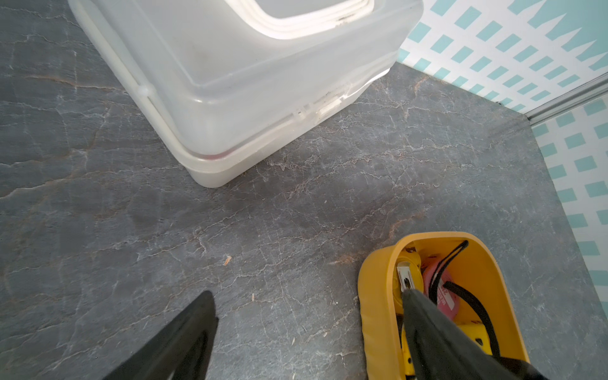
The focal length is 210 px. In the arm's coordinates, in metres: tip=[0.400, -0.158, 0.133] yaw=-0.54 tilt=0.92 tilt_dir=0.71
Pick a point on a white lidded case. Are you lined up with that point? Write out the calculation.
White lidded case: at (230, 98)
Going straight down, the gripper lands at: (258, 290)
Offset right in the picture: about -0.045 m
Offset up in the picture: about 0.090 m
Picture right, in the arm's axes = (cos(yaw), sin(yaw)) = (cos(-0.54), sin(-0.54)) = (0.858, -0.514)
Picture up, in the arm's axes = (-sin(yaw), cos(yaw)) = (0.514, 0.858)
Move = offset right * picture right + offset up * picture up = -0.045 * (0.858, -0.514) + 0.090 * (0.514, 0.858) = (0.008, 0.100) m
Target = tip + move = (0.400, -0.158) + (0.008, 0.100) = (0.408, -0.058) m
Length of the move = sqrt(0.008^2 + 0.100^2) = 0.100 m
Lined up (within 0.02 m)? 0.100 >= 0.02, so no
